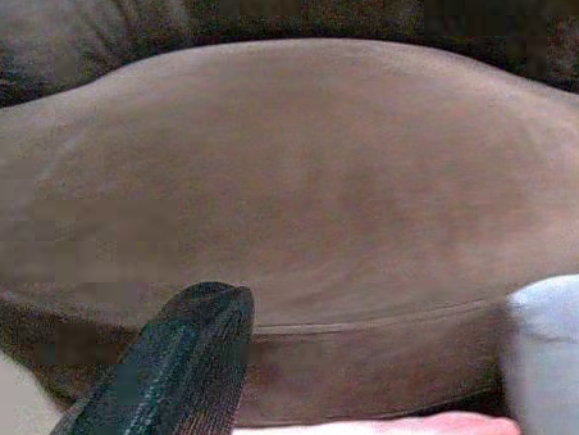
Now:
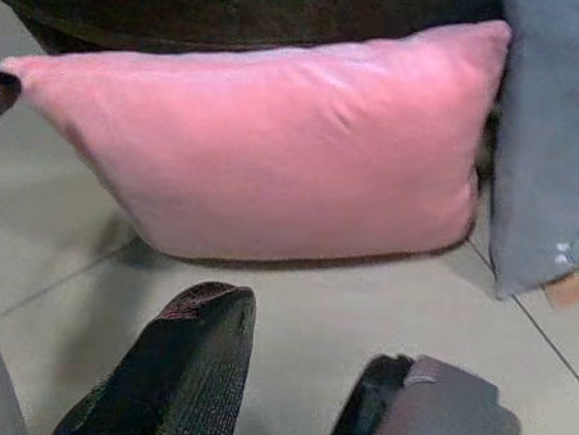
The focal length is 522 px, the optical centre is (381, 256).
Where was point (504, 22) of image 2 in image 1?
[513, 422]
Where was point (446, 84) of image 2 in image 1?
out of view
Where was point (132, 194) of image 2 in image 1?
out of view
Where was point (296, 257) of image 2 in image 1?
out of view
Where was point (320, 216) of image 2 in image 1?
out of view
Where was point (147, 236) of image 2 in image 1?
out of view
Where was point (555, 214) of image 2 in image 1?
out of view
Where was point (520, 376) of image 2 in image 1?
out of view
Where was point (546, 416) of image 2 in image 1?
out of view
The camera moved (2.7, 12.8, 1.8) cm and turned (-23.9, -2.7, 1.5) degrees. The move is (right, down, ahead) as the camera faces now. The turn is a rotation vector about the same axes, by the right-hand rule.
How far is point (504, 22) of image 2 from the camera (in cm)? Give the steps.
In image 1: (513, 422)
Lens distortion: small
With the camera's turn undone = (513, 422) rotated by (23.9, 2.7, -1.5) degrees = (535, 196)
Disparity in y = 196 - 22 = 174 px
Pixels from centre = 196 - 256 = -60 px
Depth = (focal length * move down - pixels from centre * move ahead) / disparity = (522 * 12.8 - (-60) * 1.8) / 174 = (6681.6 - (-108)) / 174 = 6789.6 / 174 = 39.0 cm
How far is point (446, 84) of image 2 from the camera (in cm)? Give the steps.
In image 1: out of view, so can't triangulate
Depth: about 40.0 cm
